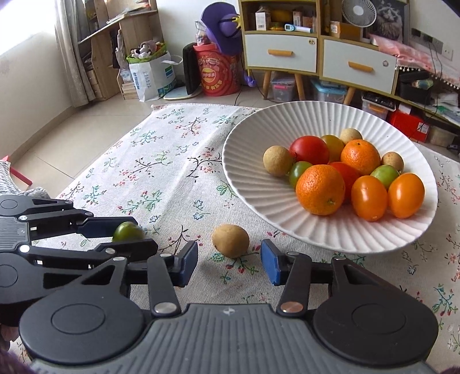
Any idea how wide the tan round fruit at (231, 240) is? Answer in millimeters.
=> about 28 mm
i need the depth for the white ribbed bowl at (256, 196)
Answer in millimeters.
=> about 151 mm
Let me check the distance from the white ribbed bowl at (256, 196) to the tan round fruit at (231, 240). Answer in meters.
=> about 0.036 m
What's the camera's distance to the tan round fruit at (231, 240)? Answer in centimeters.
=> about 14.7 cm
